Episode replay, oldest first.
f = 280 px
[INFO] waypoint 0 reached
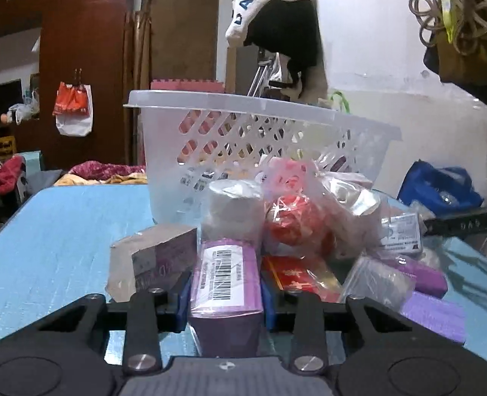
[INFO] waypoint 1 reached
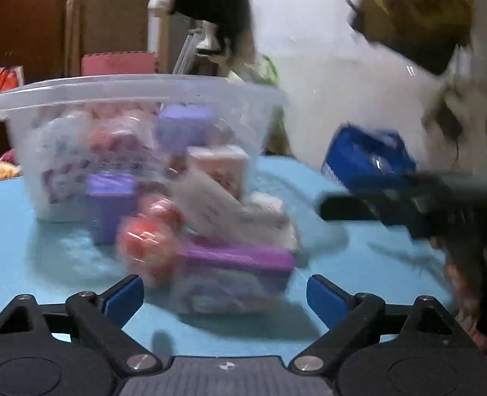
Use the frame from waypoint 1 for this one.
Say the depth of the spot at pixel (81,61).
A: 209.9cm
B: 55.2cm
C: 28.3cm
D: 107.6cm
A
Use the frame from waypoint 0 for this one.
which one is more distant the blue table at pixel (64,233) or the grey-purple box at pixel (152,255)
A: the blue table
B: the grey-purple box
A
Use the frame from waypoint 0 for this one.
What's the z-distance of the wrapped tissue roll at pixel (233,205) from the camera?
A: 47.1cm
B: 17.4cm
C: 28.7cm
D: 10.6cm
B
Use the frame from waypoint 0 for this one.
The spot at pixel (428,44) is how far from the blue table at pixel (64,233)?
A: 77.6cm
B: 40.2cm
A
